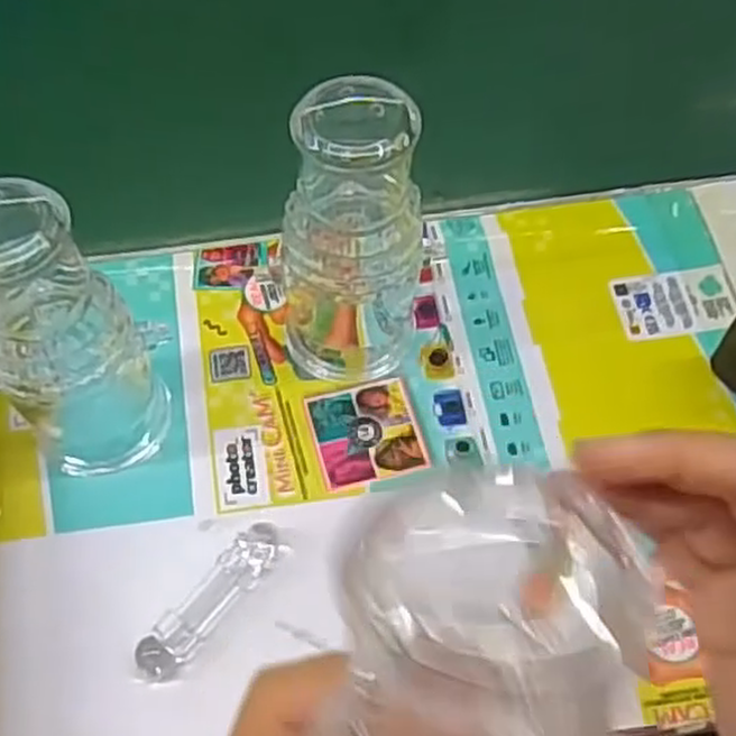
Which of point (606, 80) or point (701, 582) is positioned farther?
point (606, 80)

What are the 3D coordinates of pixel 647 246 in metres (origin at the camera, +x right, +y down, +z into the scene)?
(0.179, -0.077, 0.553)

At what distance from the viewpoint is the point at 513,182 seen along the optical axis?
1.024 meters

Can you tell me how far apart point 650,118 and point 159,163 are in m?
0.545

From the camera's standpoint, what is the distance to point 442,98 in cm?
96.5

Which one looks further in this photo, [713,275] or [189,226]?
[189,226]

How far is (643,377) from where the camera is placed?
0.505 m

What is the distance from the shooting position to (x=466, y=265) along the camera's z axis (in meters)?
0.543

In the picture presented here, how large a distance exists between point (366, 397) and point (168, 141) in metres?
0.526

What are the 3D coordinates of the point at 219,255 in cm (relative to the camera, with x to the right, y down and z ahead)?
(-9.6, -7.2, 54.3)

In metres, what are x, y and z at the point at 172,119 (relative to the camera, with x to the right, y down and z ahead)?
(-0.207, -0.259, 0.895)

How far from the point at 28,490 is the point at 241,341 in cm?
15.1

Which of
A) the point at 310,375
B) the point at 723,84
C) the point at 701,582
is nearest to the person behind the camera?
the point at 701,582

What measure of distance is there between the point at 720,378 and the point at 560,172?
1.843 ft

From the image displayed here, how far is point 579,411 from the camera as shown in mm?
490

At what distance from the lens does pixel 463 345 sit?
20.30 inches

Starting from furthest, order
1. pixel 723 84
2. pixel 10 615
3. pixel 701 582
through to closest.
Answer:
pixel 723 84 > pixel 10 615 > pixel 701 582

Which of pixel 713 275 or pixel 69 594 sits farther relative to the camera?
pixel 713 275

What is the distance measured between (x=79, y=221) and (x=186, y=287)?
421 mm

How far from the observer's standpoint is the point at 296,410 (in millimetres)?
490

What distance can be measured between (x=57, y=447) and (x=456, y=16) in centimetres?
66.7

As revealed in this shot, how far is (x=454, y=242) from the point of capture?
55.2 centimetres

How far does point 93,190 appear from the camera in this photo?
0.888 metres
